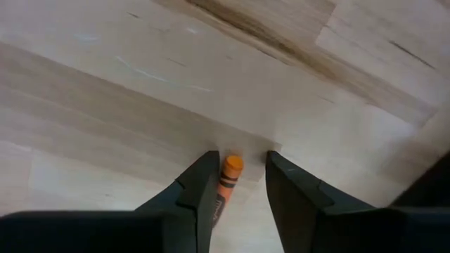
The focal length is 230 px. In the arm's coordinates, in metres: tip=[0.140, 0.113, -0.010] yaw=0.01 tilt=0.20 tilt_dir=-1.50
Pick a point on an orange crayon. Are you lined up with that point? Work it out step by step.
Orange crayon: at (226, 178)
Spot straight below the gripper: (245, 163)
Gap right in the picture ≈ -0.009 m
Gap up in the picture ≈ -0.003 m
Picture right, in the arm's axes = (cos(yaw), sin(yaw)) = (cos(0.01), sin(0.01)) = (1.000, 0.010)
Picture up, in the arm's axes = (-sin(yaw), cos(yaw)) = (-0.010, 1.000)
Move = gap right × picture right + gap up × picture up = -0.009 × (1.000, 0.010) + (-0.003) × (-0.010, 1.000) = (-0.009, -0.003) m
Target = tip + move = (0.140, 0.113) + (-0.009, -0.003) = (0.131, 0.110) m
Distance to move = √((-0.009)² + (-0.003)²) = 0.009 m
Lined up (within 0.02 m)? 0.009 < 0.02, so yes
